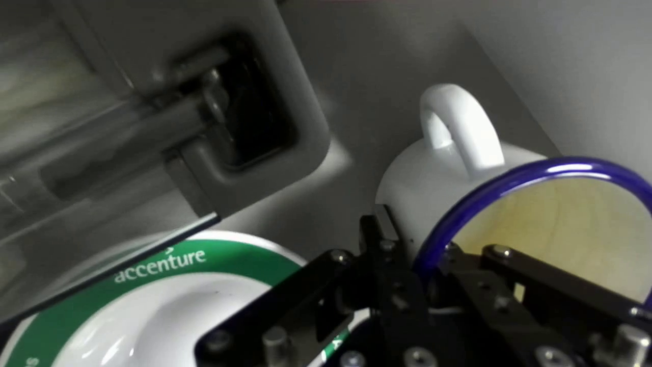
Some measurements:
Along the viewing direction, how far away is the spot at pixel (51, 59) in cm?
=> 11.2 centimeters
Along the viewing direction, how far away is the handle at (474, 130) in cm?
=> 11.9 centimeters
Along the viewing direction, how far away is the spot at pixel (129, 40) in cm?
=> 9.6 centimeters
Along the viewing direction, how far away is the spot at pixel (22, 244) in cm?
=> 11.8 centimeters
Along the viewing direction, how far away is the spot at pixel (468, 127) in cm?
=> 12.0 centimeters
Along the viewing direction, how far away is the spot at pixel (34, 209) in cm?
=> 11.3 centimeters
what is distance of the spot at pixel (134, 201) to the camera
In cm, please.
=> 11.7 centimeters
